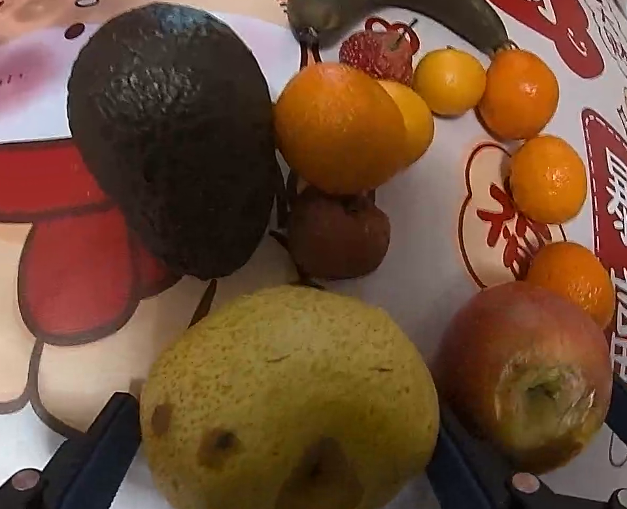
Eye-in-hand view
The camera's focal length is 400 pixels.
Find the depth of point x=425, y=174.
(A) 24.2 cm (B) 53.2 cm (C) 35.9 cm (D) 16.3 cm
D
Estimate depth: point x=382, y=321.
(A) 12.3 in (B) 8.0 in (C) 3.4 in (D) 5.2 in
C
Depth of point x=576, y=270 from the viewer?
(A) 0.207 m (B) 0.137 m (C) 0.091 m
B
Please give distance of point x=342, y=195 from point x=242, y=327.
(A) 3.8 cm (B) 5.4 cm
B
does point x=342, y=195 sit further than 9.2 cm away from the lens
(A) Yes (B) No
A
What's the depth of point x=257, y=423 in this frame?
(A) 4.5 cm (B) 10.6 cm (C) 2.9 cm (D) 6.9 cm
D
